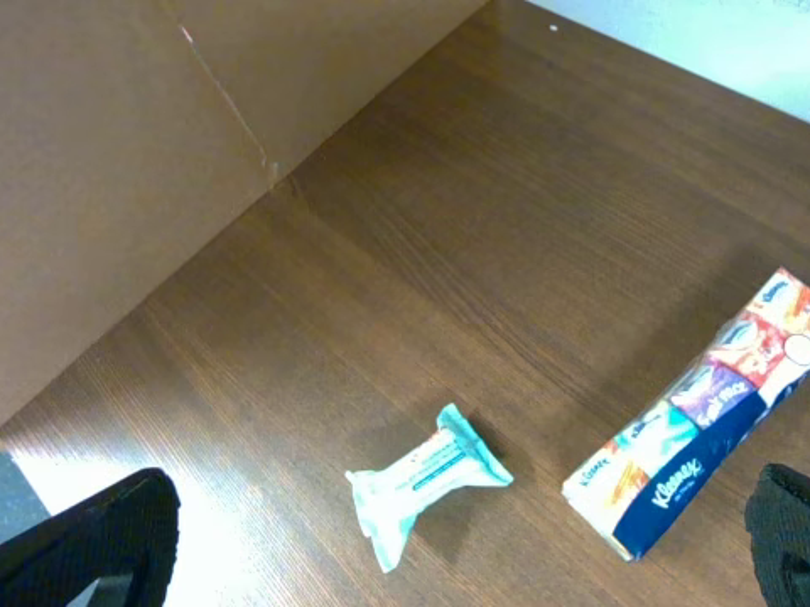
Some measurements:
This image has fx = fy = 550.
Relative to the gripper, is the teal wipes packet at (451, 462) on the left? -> yes
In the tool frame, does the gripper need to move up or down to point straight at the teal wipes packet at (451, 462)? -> down
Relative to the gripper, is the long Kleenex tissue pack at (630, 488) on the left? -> no
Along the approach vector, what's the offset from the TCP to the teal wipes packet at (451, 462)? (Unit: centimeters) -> 26.6 centimeters
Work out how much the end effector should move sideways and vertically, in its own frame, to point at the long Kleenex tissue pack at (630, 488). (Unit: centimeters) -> 10.8 centimeters right / 22.6 centimeters down
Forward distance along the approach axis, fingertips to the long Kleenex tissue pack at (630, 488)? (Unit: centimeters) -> 23.2 centimeters
